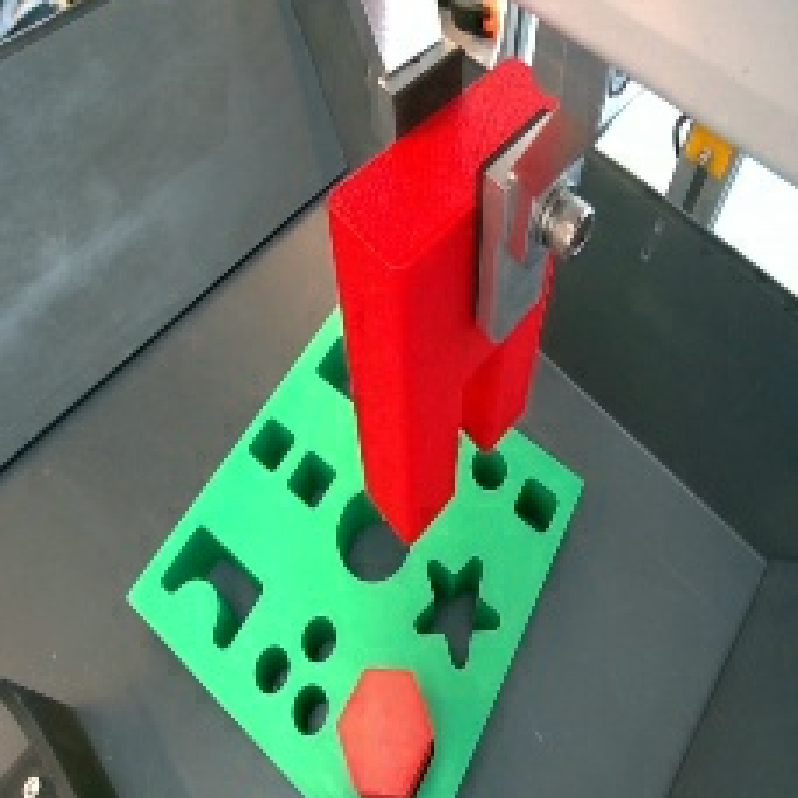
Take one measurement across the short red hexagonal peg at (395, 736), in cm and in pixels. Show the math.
Actual span ~ 4.7 cm
Opposite edges: (341, 736), (432, 736)
Span in pixels = 432 - 341 = 91 px
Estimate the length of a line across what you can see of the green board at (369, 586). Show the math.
Actual span ~ 22.7 cm
Opposite edges: (214, 478), (501, 679)
Span in pixels = sqrt((501 - 214)**2 + (679 - 478)**2) = 350 px
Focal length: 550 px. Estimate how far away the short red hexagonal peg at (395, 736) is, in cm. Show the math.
Distance = focal length * actual span / span in pixels = 550 * 4.7 / 91 = 28.4 cm
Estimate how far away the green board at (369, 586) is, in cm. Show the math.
Distance = focal length * actual span / span in pixels = 550 * 22.7 / 350 = 35.7 cm
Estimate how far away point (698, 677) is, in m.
0.394
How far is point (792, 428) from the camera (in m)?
0.380
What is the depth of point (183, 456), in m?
0.457
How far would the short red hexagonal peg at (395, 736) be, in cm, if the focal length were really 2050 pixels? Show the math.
Distance = focal length * actual span / span in pixels = 2050 * 4.7 / 91 = 105.9 cm
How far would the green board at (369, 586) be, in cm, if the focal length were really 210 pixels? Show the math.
Distance = focal length * actual span / span in pixels = 210 * 22.7 / 350 = 13.6 cm
